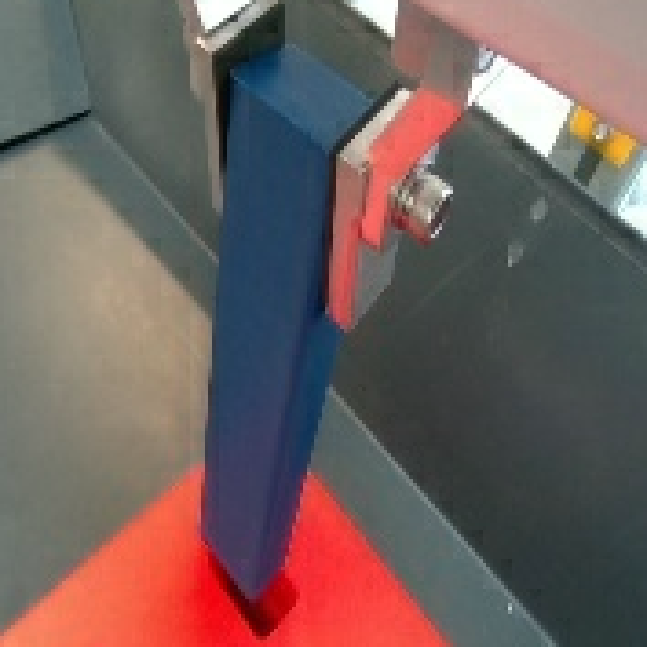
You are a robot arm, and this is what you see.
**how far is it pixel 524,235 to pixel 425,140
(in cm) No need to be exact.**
19

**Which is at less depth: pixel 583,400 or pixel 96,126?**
pixel 583,400

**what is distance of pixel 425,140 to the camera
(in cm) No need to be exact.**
11

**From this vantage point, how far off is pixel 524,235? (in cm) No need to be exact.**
29

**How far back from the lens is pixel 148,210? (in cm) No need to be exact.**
41

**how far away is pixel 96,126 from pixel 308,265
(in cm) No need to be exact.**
38

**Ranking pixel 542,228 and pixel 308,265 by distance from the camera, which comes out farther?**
pixel 542,228

